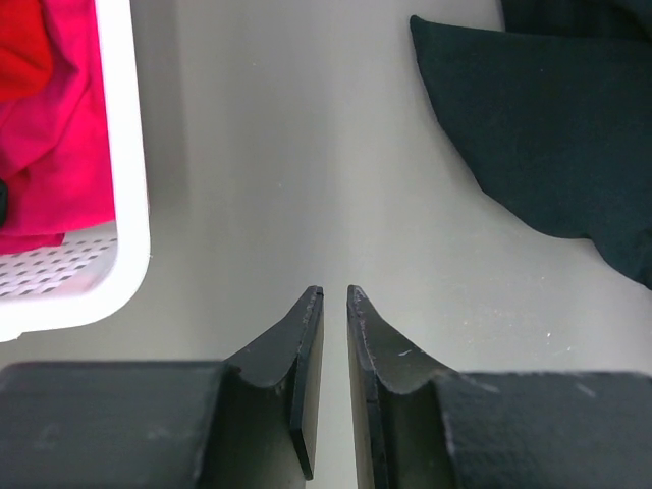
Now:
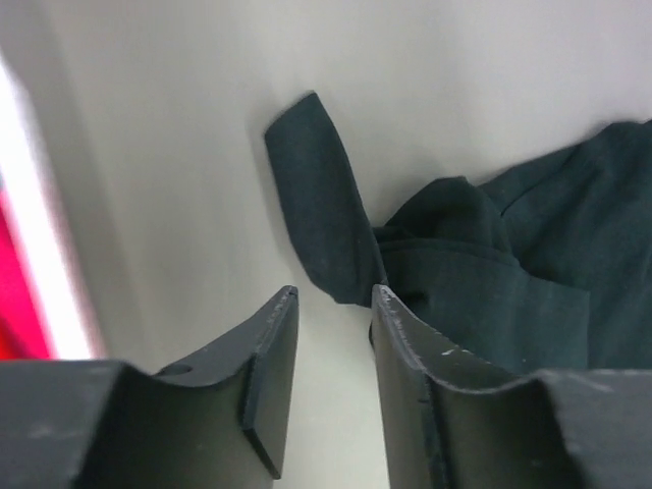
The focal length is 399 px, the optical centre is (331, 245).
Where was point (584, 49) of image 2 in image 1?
out of view
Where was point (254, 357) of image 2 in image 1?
on the gripper
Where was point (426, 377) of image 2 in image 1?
on the gripper
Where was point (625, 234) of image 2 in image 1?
out of view
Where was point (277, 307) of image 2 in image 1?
on the gripper
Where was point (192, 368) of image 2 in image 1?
on the gripper
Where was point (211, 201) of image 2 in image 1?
out of view
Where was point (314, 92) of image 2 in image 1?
out of view
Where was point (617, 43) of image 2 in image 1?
out of view
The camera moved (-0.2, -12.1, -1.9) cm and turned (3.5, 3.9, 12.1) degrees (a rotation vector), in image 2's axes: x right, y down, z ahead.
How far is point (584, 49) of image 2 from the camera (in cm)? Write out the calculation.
Match in image 1: out of view, so can't triangulate
Depth by eye ≈ 33.2 cm
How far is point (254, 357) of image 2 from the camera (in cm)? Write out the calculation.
Match in image 1: it moves with the camera, so can't triangulate
Depth by eye ≈ 8.3 cm
